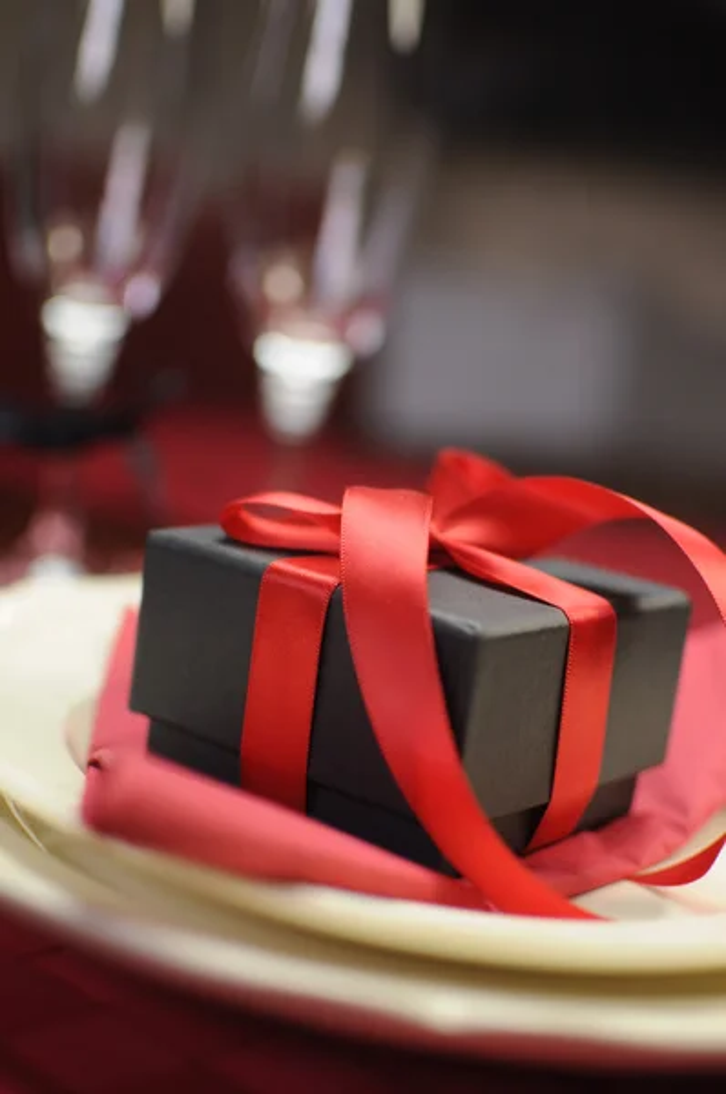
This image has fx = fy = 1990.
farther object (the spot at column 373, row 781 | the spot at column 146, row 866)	the spot at column 373, row 781
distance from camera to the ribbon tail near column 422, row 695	0.347 m
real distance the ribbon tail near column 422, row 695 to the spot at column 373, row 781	0.024 m
